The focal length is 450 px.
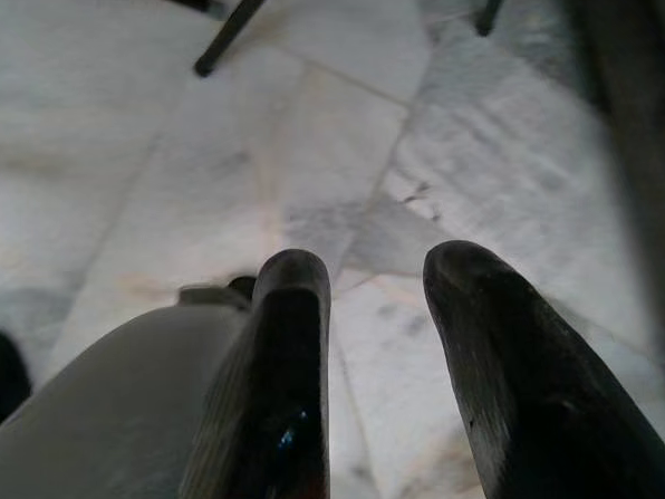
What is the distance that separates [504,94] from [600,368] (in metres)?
0.712

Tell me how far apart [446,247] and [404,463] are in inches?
24.38

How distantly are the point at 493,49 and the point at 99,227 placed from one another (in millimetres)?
630

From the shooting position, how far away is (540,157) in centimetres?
69.5

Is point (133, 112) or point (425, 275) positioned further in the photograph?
point (133, 112)

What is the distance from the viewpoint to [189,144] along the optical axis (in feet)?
2.024

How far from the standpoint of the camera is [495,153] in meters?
0.679

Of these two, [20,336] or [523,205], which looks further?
[523,205]

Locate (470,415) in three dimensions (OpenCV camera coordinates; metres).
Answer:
(0.024, 0.029, 0.078)

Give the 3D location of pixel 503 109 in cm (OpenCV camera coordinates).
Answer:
(25.9, -21.2, 68.6)

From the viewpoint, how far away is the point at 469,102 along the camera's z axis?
26.59 inches

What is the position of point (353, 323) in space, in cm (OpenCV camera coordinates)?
(2.8, 10.3, 63.3)

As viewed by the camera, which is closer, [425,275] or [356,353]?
[425,275]

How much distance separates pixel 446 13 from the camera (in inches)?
26.78

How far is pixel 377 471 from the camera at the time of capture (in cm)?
62.8

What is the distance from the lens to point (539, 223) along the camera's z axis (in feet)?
2.261

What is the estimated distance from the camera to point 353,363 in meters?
0.630

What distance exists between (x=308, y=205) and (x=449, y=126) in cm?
24.1

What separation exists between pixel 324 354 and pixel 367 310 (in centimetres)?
57.6

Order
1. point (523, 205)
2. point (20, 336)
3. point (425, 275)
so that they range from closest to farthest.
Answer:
point (425, 275), point (20, 336), point (523, 205)

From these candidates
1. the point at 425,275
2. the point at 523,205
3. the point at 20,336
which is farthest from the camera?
the point at 523,205

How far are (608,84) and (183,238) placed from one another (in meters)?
0.649

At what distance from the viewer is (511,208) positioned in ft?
2.227
